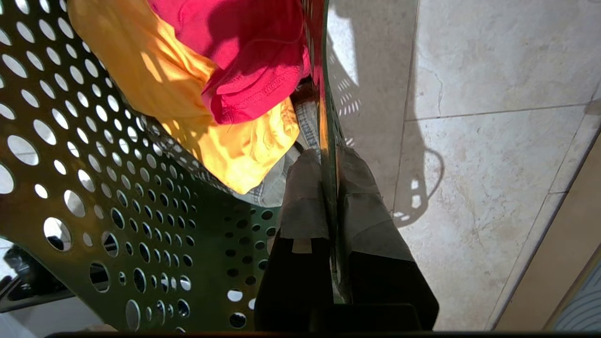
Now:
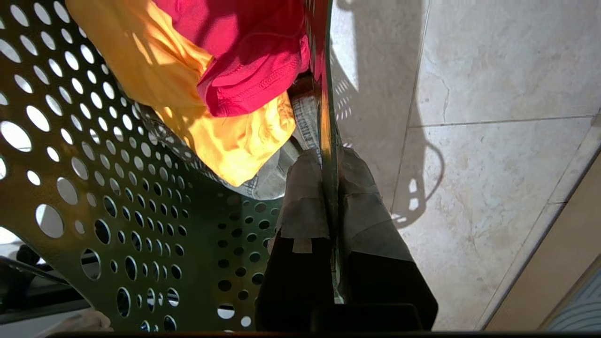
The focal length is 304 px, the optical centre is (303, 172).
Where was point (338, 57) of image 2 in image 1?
[338, 56]
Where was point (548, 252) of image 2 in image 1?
[553, 242]
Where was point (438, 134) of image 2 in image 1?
[435, 126]
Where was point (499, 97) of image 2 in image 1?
[491, 88]
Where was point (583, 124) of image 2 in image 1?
[577, 112]
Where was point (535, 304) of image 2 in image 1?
[544, 296]
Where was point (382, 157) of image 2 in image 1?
[382, 151]
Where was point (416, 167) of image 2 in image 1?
[415, 160]
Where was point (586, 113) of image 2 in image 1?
[578, 101]
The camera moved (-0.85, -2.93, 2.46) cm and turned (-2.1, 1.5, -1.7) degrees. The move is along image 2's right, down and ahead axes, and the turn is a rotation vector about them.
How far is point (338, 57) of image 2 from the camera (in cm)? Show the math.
Match in image 1: (338, 56)
Lens distortion: small
Without the rotation = (338, 56) rotated by (2.1, -1.5, 1.7) degrees = (334, 44)
Parallax in y = 44 - 57 = -13 px
Pixels from centre = 44 - 172 = -128 px
Depth = (focal length × move down - pixels from centre × move ahead) / parallax = (304 × (-2.93) - (-128) × 2.46) / (-13) = (-890.72 - (-314.88)) / (-13) = -575.84 / (-13) = 44.3 cm
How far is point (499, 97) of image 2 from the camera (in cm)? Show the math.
Match in image 1: (491, 88)
Lens distortion: small
Without the rotation = (491, 88) rotated by (2.1, -1.5, 1.7) degrees = (485, 83)
Parallax in x = 485 - 499 = -14 px
Pixels from centre = 485 - 303 = 182 px
Depth = (focal length × move right - pixels from centre × move ahead) / parallax = (304 × (-0.85) - 182 × 2.46) / (-14) = (-258.4 - 447.72) / (-14) = -706.12 / (-14) = 50.4 cm
